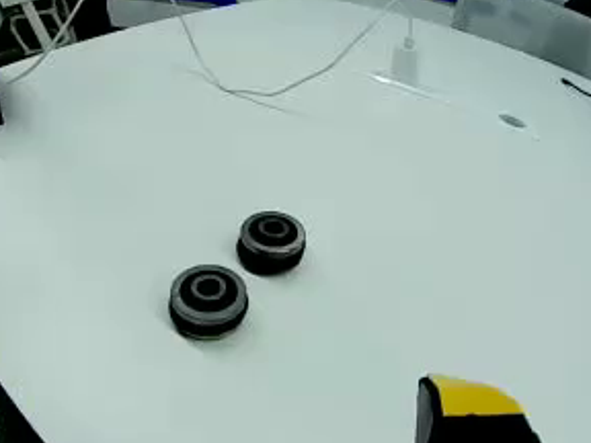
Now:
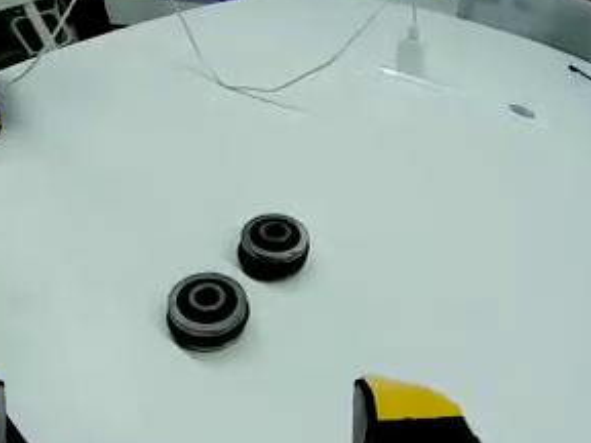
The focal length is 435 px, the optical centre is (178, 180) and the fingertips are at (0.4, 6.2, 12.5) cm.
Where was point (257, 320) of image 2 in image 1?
[256, 312]
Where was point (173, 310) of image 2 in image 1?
[175, 300]
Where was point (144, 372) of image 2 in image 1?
[146, 361]
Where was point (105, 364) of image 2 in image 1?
[108, 351]
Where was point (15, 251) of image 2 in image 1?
[17, 242]
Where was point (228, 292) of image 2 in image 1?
[229, 283]
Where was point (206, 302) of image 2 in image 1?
[207, 292]
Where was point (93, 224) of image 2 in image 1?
[94, 218]
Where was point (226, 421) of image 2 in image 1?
[228, 408]
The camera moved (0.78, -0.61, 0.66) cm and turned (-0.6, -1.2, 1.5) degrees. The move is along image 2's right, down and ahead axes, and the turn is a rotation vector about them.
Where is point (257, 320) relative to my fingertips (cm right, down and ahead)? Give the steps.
Same point in image 1: (256, 312)
Lens distortion: small
Without the rotation = (256, 312) rotated by (0.6, 1.2, -1.5) degrees = (269, 305)
Parallax in y = 305 - 320 = -15 px
Pixels from centre = 305 - 180 = 125 px
Depth = (focal length * move down - pixels from centre * move ahead) / parallax = (435 * (-0.61) - 125 * 0.66) / (-15) = (-265.35 - 82.5) / (-15) = -347.85 / (-15) = 23.2 cm
Right of the camera ~ 4.4 cm
Down from the camera ~ 7.9 cm
Offset = (right, down, depth) - fingertips = (4.4, 7.9, 23.2) - (0.4, 6.2, 12.5) = (4.0, 1.7, 10.7) cm
Between the fingers? no
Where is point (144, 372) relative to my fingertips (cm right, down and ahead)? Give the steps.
Same point in image 1: (146, 361)
Lens distortion: too large to triangulate
Depth by eye ~ 20.2 cm
Right of the camera ~ -1.7 cm
Down from the camera ~ 9.6 cm
Offset = (right, down, depth) - fingertips = (-1.7, 9.6, 20.2) - (0.4, 6.2, 12.5) = (-2.1, 3.4, 7.7) cm
Between the fingers? no
